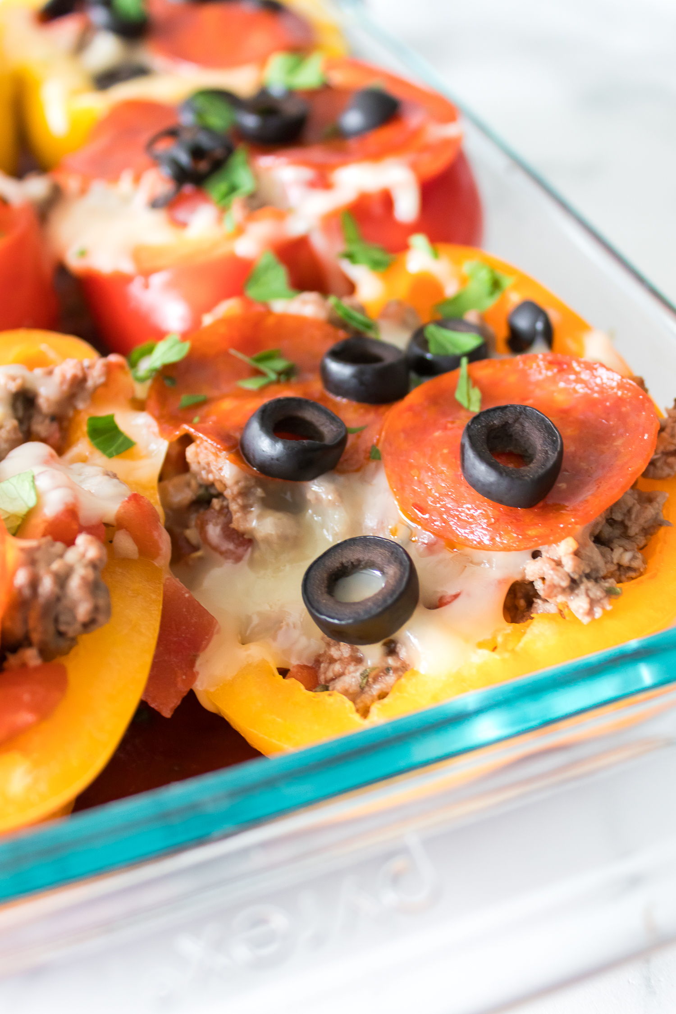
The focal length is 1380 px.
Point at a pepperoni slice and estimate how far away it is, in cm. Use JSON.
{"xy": [581, 421], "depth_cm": 20.4}
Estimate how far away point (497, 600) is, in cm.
19.7
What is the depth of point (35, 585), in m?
0.180
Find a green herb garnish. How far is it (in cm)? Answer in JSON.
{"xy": [475, 290], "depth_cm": 24.8}
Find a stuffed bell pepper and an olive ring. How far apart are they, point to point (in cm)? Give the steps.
Stuffed bell pepper: pixel (255, 196), depth: about 27.3 cm
Olive ring: pixel (367, 609), depth: about 18.8 cm
Difference in the image plane: about 7.8 cm
Depth difference = 27.3 - 18.8 = 8.5 cm
Straight-line distance = sqrt(difference in the image plane^2 + depth difference^2) = sqrt(7.8^2 + 8.5^2) = 11.5 cm
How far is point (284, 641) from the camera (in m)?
0.199
